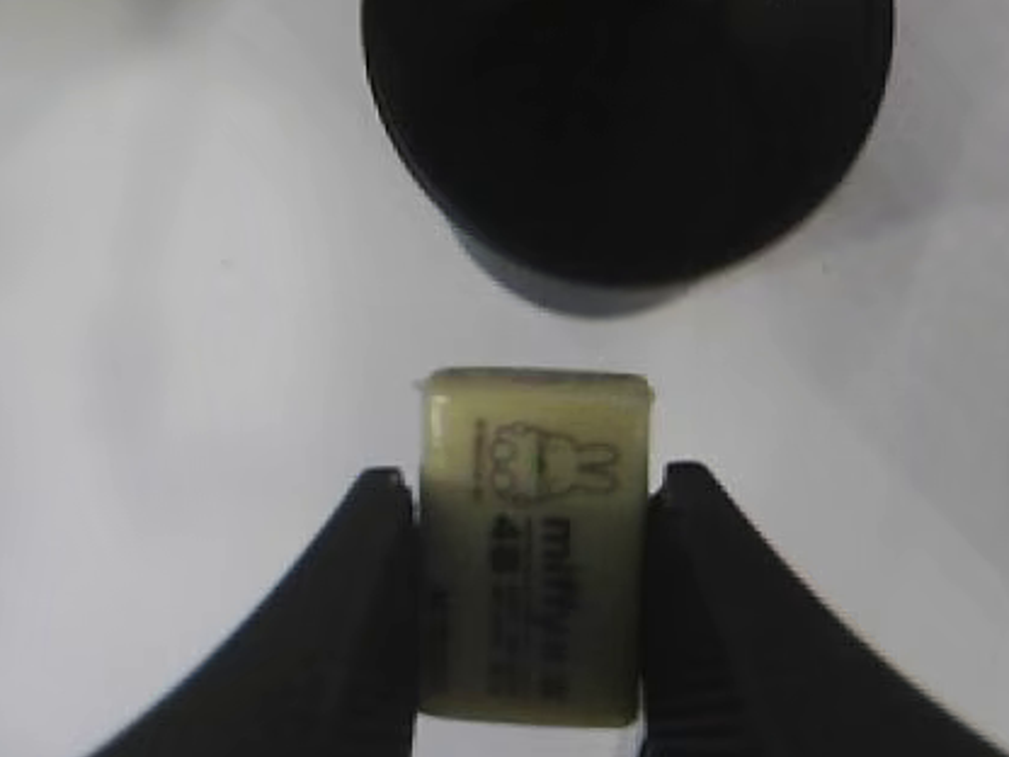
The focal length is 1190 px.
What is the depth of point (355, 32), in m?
0.29
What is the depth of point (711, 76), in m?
0.28
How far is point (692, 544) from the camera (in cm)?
9.8
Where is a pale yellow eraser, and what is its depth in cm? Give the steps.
Pixel: (534, 544)
Endpoints: (526, 724), (538, 370)
Size in pixels = sqrt((538 - 526)^2 + (724 - 370)^2) = 354 px
True size ≈ 3.3 cm
Distance from the camera = focal length * true size / size in pixels = 1190 * 3.3 / 354 = 11.1 cm
